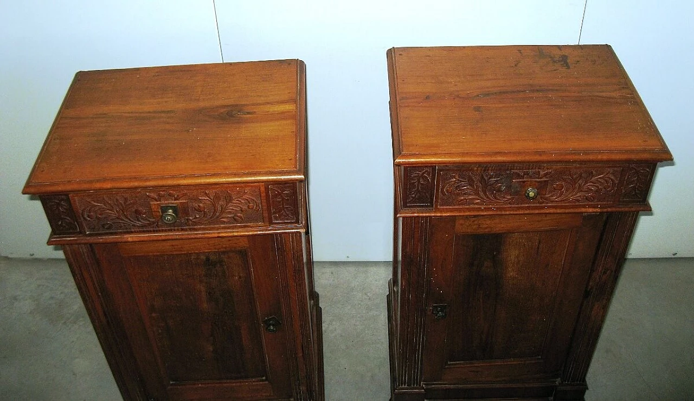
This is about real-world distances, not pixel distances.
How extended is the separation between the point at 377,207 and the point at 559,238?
0.81 meters

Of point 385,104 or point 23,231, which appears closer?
point 385,104

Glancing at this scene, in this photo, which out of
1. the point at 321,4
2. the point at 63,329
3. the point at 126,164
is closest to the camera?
the point at 126,164

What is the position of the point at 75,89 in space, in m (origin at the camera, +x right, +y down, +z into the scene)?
(-0.65, -0.26, 1.47)

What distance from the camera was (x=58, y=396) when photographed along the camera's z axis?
1.84 meters

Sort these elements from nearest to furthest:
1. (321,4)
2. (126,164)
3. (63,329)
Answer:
(126,164) < (321,4) < (63,329)

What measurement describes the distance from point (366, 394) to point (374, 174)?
2.26 ft

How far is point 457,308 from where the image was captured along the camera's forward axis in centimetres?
153

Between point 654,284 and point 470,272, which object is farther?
point 654,284

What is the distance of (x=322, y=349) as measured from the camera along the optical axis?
196 cm

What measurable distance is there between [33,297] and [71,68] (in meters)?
0.86

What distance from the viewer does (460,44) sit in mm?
1762

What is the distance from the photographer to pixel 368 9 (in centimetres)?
169

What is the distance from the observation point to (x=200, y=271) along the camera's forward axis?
4.55 feet

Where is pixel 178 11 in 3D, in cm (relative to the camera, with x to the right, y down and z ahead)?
(-47, -52, 170)

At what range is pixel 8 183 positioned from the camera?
82.2 inches

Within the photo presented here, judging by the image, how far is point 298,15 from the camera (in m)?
1.71

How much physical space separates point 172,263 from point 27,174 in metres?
1.00

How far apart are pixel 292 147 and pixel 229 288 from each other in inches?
15.3

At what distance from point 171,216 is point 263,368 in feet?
1.83

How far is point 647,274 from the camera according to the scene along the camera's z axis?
2.20 metres

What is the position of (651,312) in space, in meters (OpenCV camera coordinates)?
(1.02, 0.38, 2.06)
